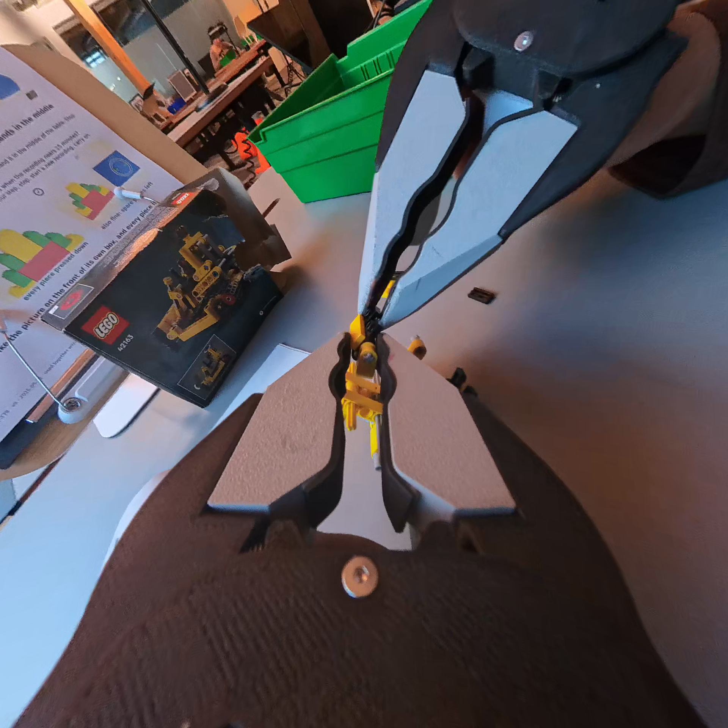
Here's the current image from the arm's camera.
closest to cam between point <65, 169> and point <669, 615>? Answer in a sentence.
Point <669, 615> is closer.
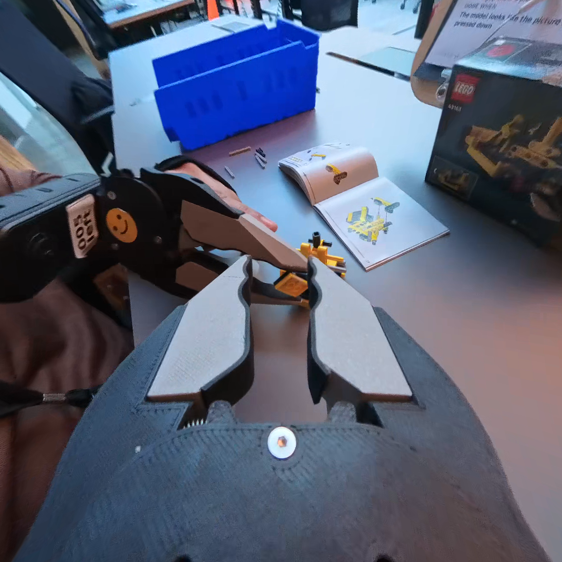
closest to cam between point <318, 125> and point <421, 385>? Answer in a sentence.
Point <421, 385> is closer.
